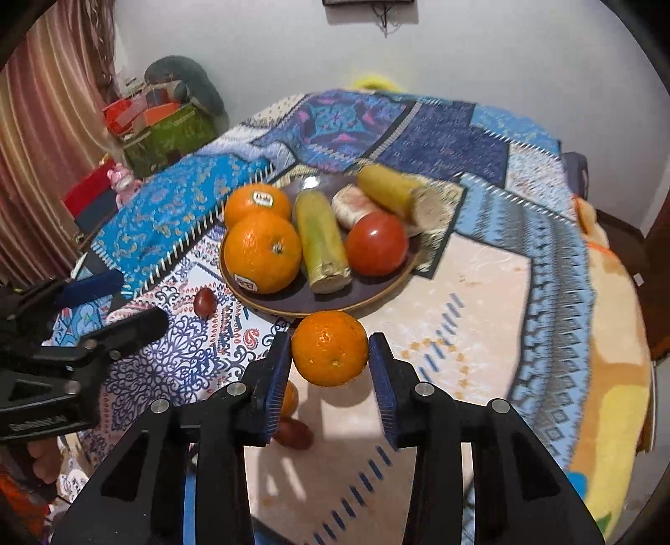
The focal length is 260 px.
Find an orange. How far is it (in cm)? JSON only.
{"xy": [329, 343], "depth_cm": 11.1}
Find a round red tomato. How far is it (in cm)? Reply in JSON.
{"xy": [377, 243], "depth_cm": 18.0}
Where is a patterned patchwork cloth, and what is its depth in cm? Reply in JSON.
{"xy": [515, 317], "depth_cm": 17.1}
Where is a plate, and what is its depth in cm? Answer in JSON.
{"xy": [296, 301], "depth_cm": 20.1}
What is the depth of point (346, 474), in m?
0.123
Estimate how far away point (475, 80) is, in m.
0.780
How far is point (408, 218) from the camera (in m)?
0.184
